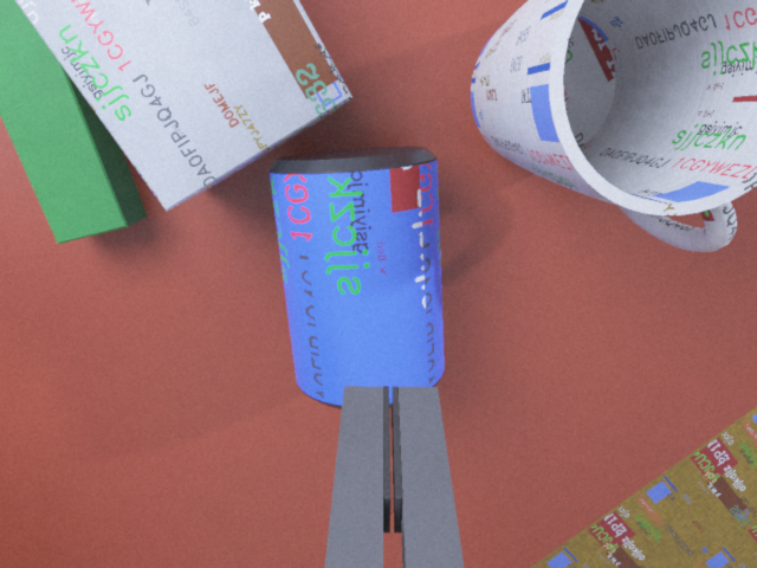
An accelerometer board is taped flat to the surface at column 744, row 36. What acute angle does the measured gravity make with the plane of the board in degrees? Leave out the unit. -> 1
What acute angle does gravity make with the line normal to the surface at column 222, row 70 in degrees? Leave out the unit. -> 0
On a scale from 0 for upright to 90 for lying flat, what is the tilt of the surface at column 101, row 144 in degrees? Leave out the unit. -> 1
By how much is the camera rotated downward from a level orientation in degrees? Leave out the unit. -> 72
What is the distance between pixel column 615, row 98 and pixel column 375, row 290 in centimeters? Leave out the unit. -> 16.0
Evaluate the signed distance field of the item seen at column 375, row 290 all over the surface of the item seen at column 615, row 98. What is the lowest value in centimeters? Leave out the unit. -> 2.7
